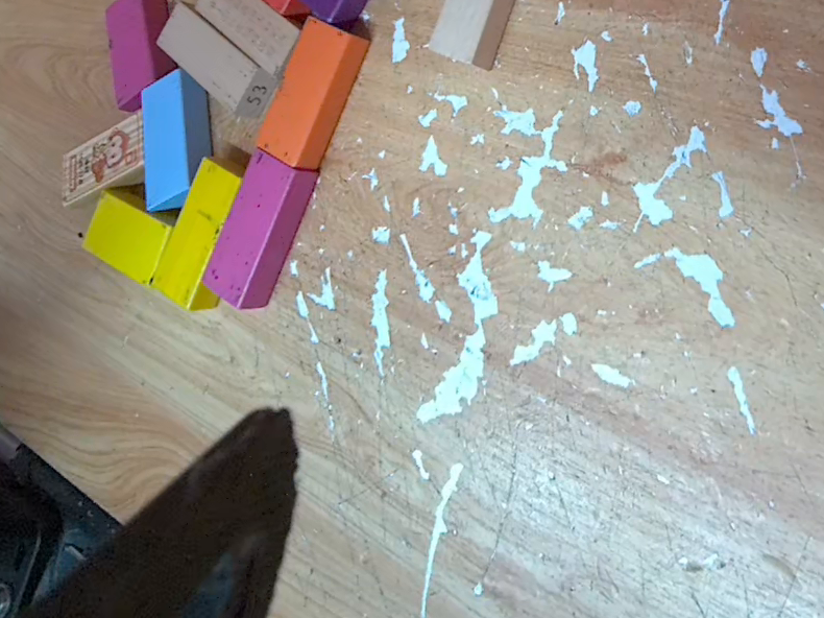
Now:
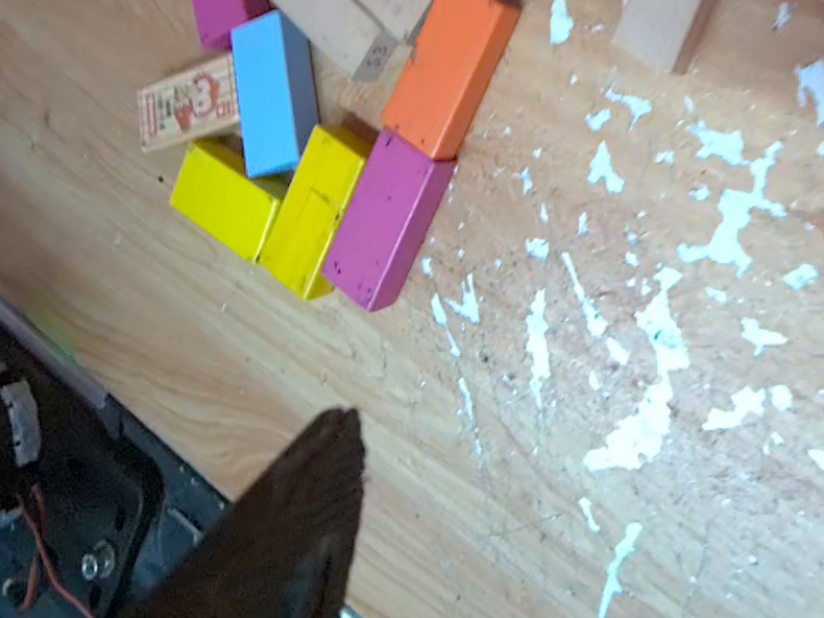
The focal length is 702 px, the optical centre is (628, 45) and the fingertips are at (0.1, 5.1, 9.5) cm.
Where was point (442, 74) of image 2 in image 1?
[303, 96]
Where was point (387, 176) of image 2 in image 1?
[257, 188]
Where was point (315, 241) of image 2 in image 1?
[199, 256]
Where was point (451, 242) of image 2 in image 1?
[314, 243]
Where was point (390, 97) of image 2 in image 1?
[263, 123]
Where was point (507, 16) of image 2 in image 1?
[356, 44]
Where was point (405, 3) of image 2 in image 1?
[276, 45]
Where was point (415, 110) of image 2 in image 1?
[282, 129]
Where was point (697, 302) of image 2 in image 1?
[503, 255]
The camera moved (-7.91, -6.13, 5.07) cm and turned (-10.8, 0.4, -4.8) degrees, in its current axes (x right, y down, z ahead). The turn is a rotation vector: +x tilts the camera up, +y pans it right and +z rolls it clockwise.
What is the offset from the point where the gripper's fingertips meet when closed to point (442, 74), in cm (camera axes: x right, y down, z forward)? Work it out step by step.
In image 1: (303, 96)
Lens distortion: small
Without the rotation = (303, 96) rotated by (10.8, -0.4, 4.8) degrees = (297, -65)
Shift in x = 297 - 442 = -145 px
Pixels from centre = 297 - 628 = -331 px
Depth = (focal length · move right - pixels from centre · move ahead) / shift = (702 · (-7.91) - (-331) · 5.07) / (-145) = (-5552.82 - (-1678.17)) / (-145) = -3874.65 / (-145) = 26.7 cm
Right of the camera = (x - centre x) · depth / focal length = (442 - 628) · 26.7 / 702 = -7.1 cm
Down from the camera = (y - centre y) · depth / focal length = (74 - 45) · 26.7 / 702 = 1.1 cm
From the fingertips = (right, down, depth) - fingertips = (-7.1, 1.1, 26.7) - (0.1, 5.1, 9.5) = (-7.2, -4.0, 17.2) cm
Would the fingertips close on that exact spot? no
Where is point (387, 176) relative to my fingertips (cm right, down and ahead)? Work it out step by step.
In image 1: (257, 188)
Lens distortion: small
Without the rotation = (257, 188) rotated by (10.8, -0.4, 4.8) degrees = (252, 23)
Shift in y = 23 - 176 = -153 px
Pixels from centre = 23 - 45 = -22 px
Depth = (focal length · move down - pixels from centre · move ahead) / shift = (702 · (-6.13) - (-22) · 5.07) / (-153) = (-4303.26 - (-111.54)) / (-153) = -4191.72 / (-153) = 27.4 cm
Right of the camera ≈ -9.4 cm
Down from the camera ≈ 4.8 cm
From the fingertips = (right, down, depth) - fingertips = (-9.4, 4.8, 27.4) - (0.1, 5.1, 9.5) = (-9.5, -0.3, 17.9) cm
Would the fingertips close on that exact spot? no
